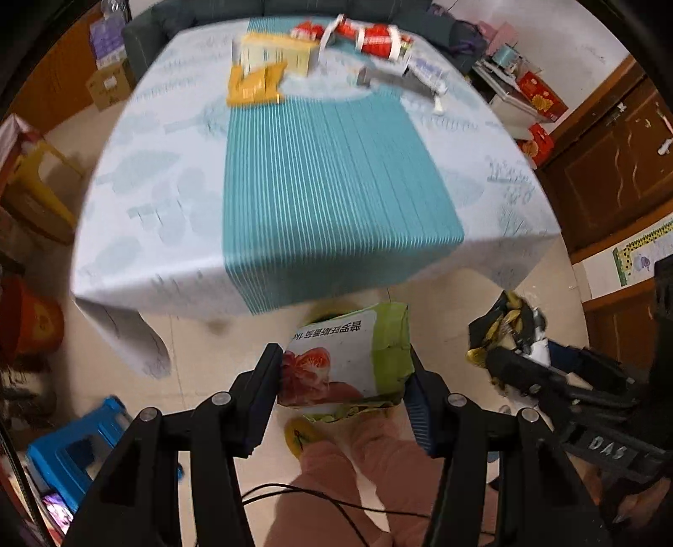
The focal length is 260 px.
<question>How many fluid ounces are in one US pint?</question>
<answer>16 fluid ounces</answer>
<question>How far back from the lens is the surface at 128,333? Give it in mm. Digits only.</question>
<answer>248</answer>
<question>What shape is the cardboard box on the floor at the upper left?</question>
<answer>It is a boxy shape with flat sides.</answer>
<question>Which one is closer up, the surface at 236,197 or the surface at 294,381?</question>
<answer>surface at 294,381</answer>
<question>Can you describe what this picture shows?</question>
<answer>Black gripper jaws hold a green and white package above a tiled floor, in front of a cloth-covered table with several small items at its far end.</answer>
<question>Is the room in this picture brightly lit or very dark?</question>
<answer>Fairly brightly lit</answer>
